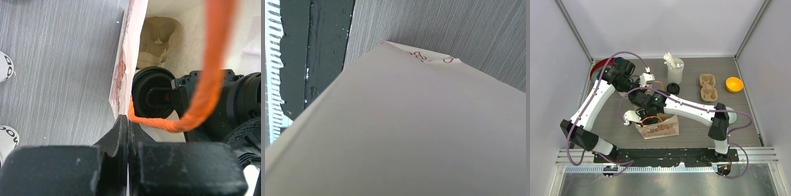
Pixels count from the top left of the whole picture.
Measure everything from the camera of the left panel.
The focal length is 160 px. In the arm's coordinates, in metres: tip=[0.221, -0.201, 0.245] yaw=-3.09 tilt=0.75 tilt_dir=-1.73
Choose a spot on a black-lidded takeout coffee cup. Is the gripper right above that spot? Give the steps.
Black-lidded takeout coffee cup: pixel (148, 92)
Going straight down, the gripper lands at: (109, 92)
Offset right in the picture ≈ 0.047 m
Offset up in the picture ≈ 0.015 m
Picture right, in the arm's axes = (cos(yaw), sin(yaw)) = (cos(-3.09), sin(-3.09)) = (-0.999, -0.052)
Picture up, in the arm's axes = (-sin(yaw), cos(yaw)) = (0.052, -0.999)
Move = offset right × picture right + offset up × picture up = 0.047 × (-0.999, -0.052) + 0.015 × (0.052, -0.999) = (-0.046, -0.017) m
Target = tip + move = (0.221, -0.201) + (-0.046, -0.017) = (0.175, -0.218) m
Distance to move = √((-0.046)² + (-0.017)²) = 0.049 m
Lined up (within 0.02 m)? 0.049 ≥ 0.02, so no
